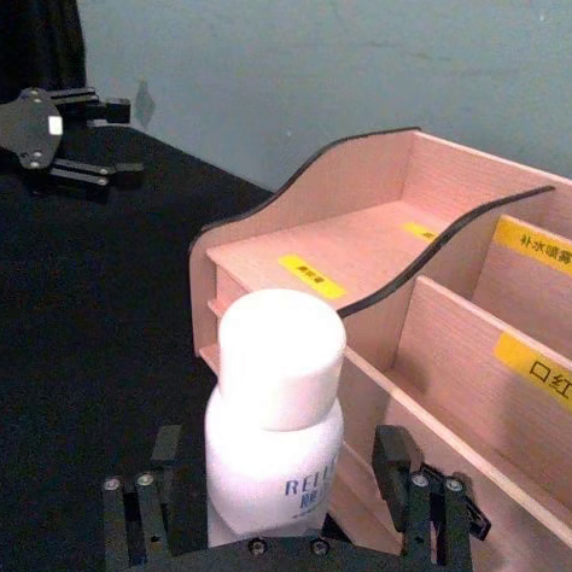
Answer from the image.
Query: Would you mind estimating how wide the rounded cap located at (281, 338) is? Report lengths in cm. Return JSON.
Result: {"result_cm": 3.3}
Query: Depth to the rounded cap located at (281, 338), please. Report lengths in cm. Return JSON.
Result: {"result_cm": 12.5}
